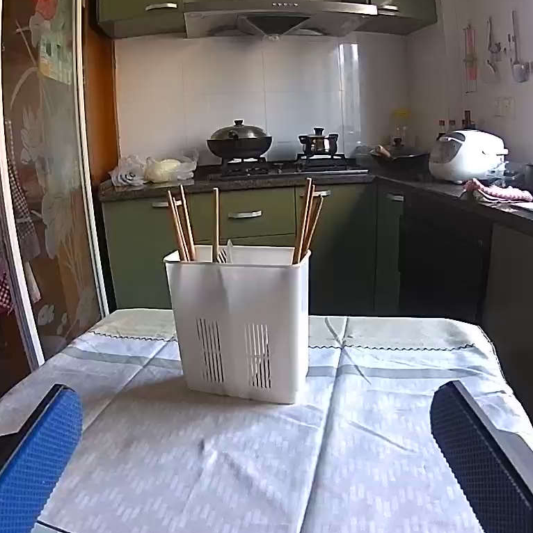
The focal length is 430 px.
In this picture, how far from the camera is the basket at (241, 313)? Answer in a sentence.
In camera coordinates, the basket at (241, 313) has a depth of 424 millimeters.
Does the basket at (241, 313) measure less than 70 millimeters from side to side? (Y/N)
N
